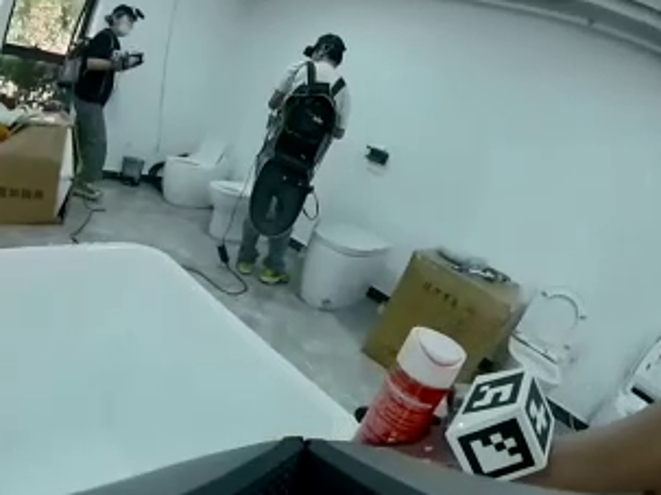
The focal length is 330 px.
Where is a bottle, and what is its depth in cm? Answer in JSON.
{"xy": [430, 363], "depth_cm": 27.9}
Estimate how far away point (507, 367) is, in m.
1.52
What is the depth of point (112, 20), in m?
2.00
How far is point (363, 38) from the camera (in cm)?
211.1
